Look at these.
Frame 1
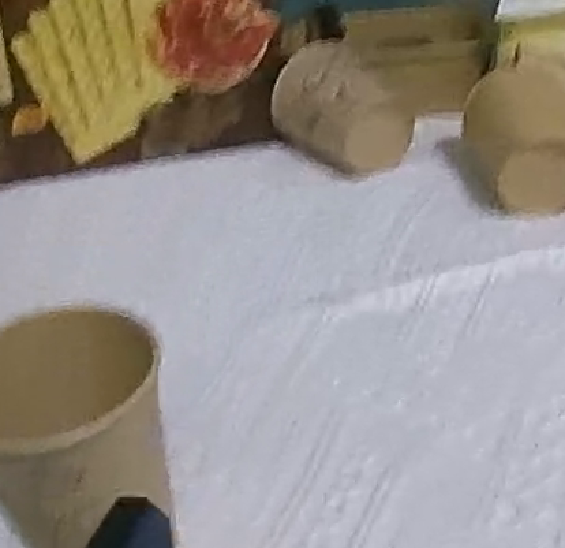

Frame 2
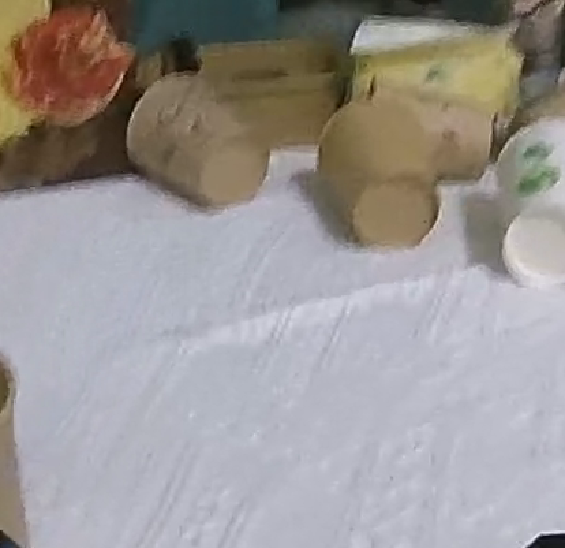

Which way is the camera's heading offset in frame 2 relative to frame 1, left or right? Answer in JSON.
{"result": "right"}
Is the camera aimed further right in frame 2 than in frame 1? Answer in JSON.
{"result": "yes"}
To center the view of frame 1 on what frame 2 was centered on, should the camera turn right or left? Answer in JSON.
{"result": "right"}
